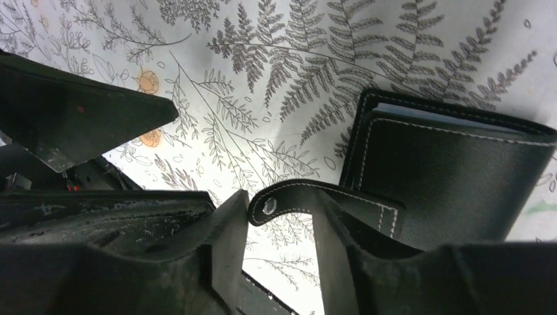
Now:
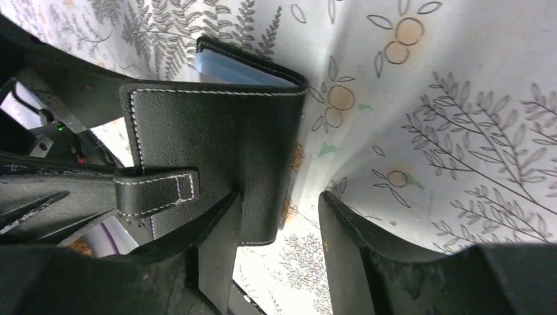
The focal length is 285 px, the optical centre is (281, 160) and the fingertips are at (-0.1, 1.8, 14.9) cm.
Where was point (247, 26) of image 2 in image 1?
[466, 65]
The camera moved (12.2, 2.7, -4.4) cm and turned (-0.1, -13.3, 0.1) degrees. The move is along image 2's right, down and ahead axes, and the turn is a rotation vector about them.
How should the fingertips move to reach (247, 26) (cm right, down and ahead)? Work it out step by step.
In image 1: (466, 65)
Lens distortion: small
Corrected for the turn = (466, 65) rotated by (0.1, 13.3, -0.1) degrees = (579, 44)
Parallax in x = 579 - 247 = 332 px
Pixels from centre = 579 - 281 = 298 px
Depth = (focal length * move right - pixels from centre * move ahead) / parallax = (285 * 12.2 - 298 * (-4.4)) / 332 = (3477 - (-1311.2)) / 332 = 4788.2 / 332 = 14.4 cm
Right of the camera = (x - centre x) * depth / focal length = (247 - 281) * 14.4 / 285 = -1.7 cm
Down from the camera = (y - centre y) * depth / focal length = (26 - 160) * 14.4 / 285 = -6.8 cm
From the fingertips = (right, down, depth) - fingertips = (-1.7, -6.8, 14.4) - (-0.1, 1.8, 14.9) = (-1.6, -8.6, -0.5) cm
Between the fingers? no
